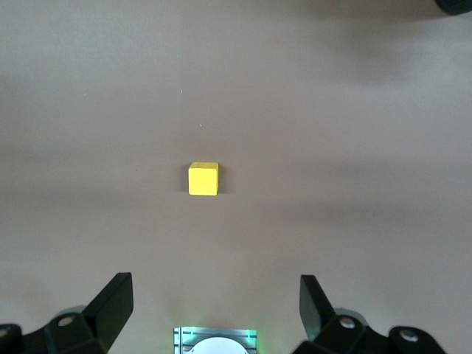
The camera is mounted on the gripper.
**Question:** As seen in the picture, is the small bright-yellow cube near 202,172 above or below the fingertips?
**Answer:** Above.

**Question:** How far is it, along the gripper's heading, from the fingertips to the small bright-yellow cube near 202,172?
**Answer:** About 13.2 in.

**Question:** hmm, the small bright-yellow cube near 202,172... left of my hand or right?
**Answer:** Left.

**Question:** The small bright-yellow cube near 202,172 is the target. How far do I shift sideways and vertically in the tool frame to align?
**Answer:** Left 1.8 in, up 1.2 in.

